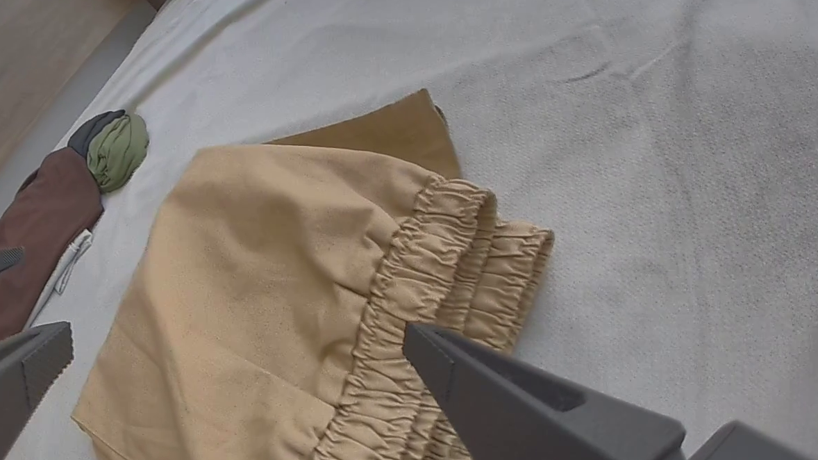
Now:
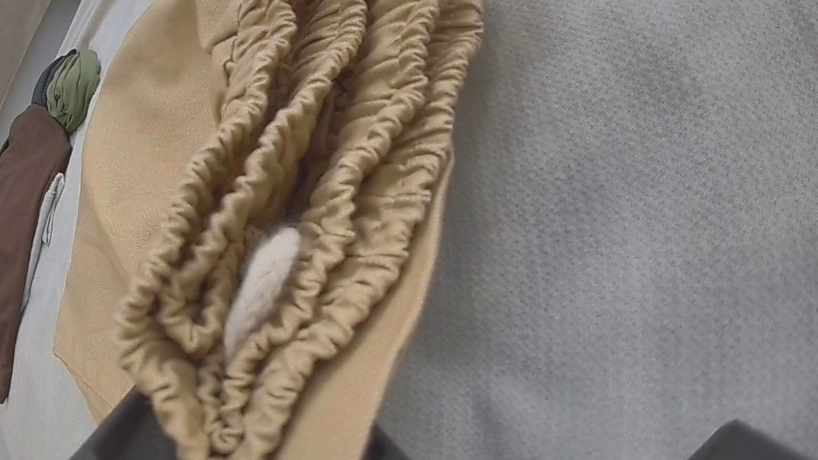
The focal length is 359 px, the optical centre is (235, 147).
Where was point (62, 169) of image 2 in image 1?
[90, 228]
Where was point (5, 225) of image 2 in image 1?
[20, 260]
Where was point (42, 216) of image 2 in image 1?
[60, 265]
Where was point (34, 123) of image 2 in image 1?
[68, 168]
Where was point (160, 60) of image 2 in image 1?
[246, 225]
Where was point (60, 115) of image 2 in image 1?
[99, 174]
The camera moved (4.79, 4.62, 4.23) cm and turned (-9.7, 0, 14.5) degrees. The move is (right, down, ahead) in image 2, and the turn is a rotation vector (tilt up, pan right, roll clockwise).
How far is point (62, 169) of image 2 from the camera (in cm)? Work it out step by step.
Same point in image 1: (90, 228)
Lens distortion: too large to triangulate
Depth by eye ≈ 42.8 cm
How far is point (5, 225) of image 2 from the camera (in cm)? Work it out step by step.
Same point in image 1: (20, 260)
Lens distortion: too large to triangulate
Depth by eye ≈ 42.4 cm
